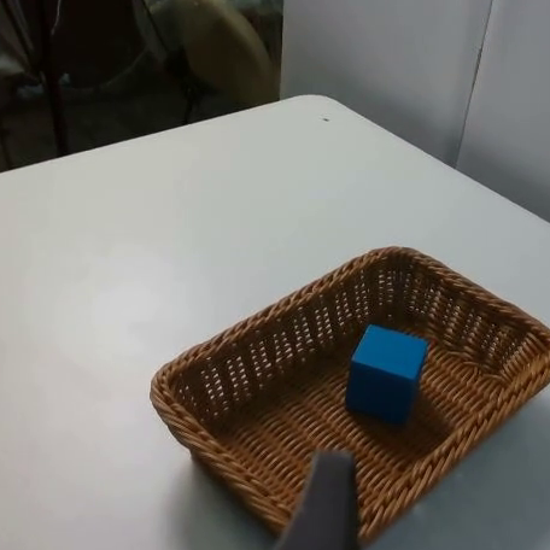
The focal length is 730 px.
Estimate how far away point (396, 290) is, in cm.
69.2
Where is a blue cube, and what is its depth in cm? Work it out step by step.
Position in the image: (386, 372)
Edges: (373, 417), (396, 331)
Span in the image = sqrt((396 - 373)^2 + (417 - 331)^2) = 89 px
Physical span ≈ 7.1 cm
Distance = focal length * physical span / span in the image = 730 * 7.1 / 89 = 58.2 cm
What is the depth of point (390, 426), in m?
0.59
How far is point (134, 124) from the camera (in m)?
2.57
